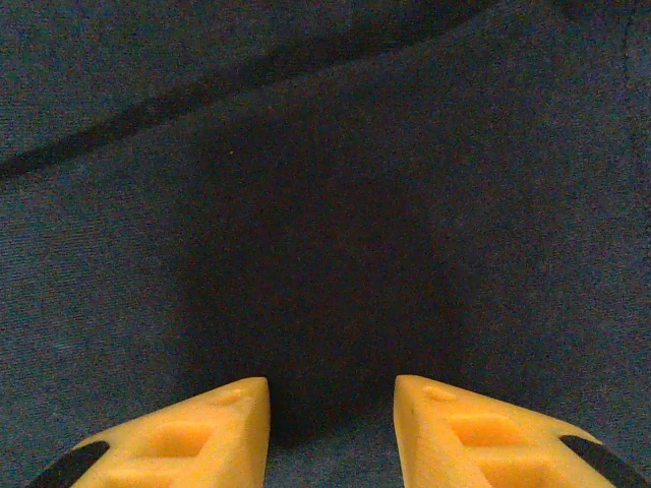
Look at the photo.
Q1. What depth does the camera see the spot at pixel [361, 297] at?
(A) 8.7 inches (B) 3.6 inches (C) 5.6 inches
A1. (B) 3.6 inches

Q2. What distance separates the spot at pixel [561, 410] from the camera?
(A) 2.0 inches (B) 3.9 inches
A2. (B) 3.9 inches

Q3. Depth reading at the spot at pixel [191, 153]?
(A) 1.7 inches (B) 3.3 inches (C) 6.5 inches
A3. (B) 3.3 inches

